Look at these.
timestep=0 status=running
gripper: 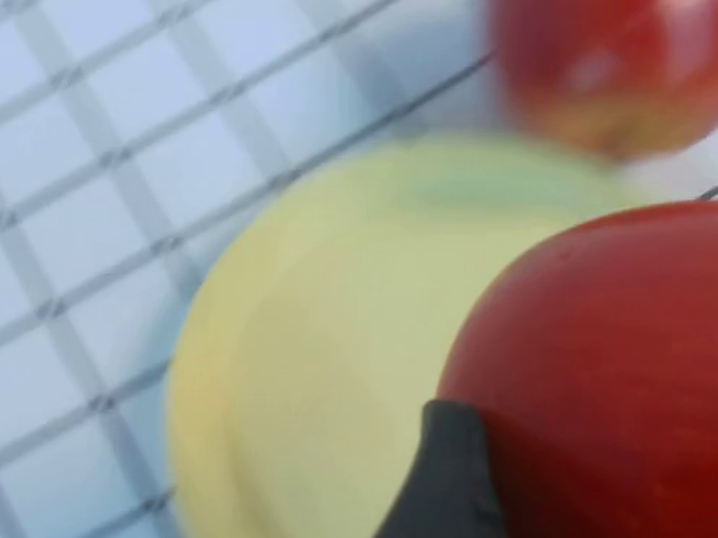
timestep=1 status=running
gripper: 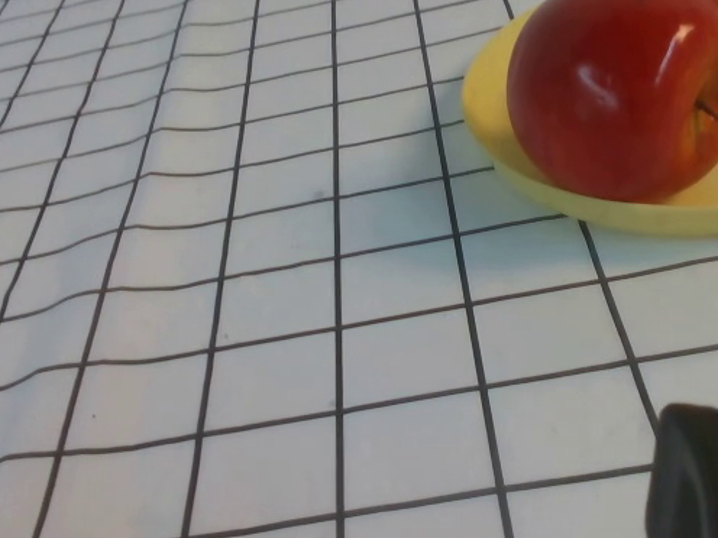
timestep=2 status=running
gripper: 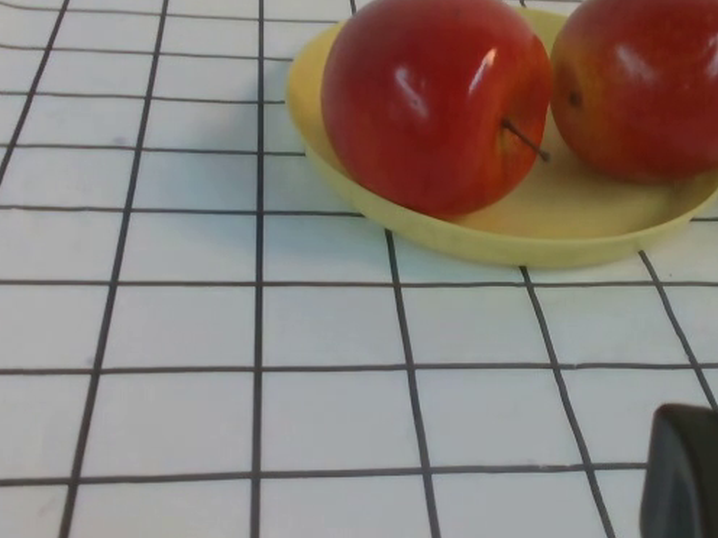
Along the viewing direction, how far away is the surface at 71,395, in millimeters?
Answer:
264 millimetres
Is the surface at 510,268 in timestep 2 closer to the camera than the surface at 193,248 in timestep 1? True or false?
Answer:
true
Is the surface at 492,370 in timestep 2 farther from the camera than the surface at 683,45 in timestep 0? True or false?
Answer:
true
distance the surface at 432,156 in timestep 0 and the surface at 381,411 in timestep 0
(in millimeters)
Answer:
84 millimetres
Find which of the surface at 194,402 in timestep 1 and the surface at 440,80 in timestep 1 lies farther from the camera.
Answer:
the surface at 440,80 in timestep 1
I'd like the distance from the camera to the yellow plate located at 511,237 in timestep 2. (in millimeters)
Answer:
306 millimetres
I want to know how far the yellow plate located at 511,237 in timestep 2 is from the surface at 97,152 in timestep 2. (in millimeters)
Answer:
170 millimetres
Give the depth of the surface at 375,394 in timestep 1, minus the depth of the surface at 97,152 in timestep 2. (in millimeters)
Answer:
-63 millimetres
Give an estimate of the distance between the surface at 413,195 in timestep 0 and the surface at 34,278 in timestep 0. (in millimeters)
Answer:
140 millimetres
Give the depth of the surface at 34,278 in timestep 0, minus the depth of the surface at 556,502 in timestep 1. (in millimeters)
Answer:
71 millimetres
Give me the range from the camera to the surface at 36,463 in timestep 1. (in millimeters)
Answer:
306 millimetres
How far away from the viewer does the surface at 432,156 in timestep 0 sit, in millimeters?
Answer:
284 millimetres
